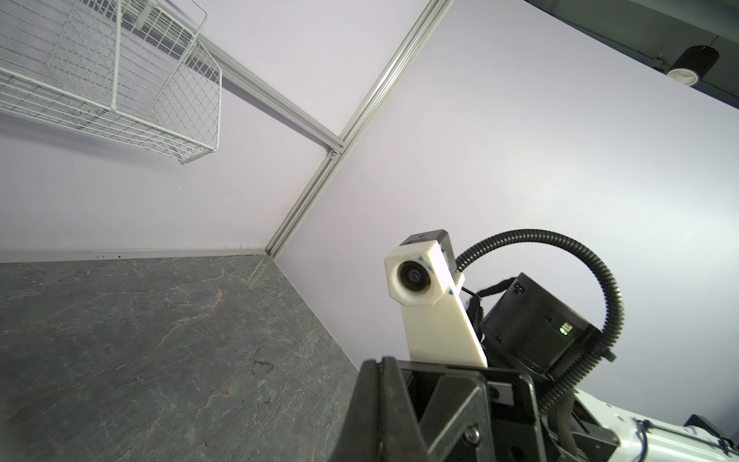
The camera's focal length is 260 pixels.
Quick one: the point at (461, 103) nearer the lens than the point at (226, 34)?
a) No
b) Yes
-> a
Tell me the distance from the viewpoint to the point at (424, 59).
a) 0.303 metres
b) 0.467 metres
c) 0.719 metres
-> c
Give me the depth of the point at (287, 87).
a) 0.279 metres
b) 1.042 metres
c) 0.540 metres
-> c
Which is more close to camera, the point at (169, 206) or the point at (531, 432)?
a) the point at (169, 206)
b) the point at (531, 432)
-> b
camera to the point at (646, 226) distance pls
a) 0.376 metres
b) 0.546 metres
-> b
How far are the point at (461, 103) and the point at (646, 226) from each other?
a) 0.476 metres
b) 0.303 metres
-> a
